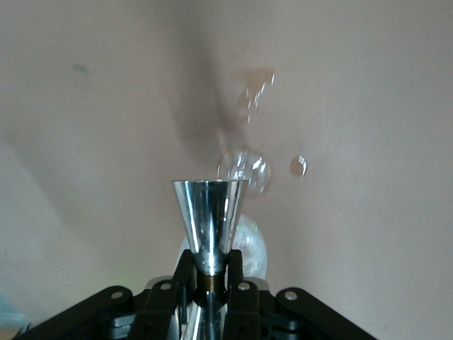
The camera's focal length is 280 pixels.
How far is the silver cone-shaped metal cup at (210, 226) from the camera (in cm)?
14.1
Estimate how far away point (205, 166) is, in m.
0.36
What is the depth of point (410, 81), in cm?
26.6
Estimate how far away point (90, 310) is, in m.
0.10
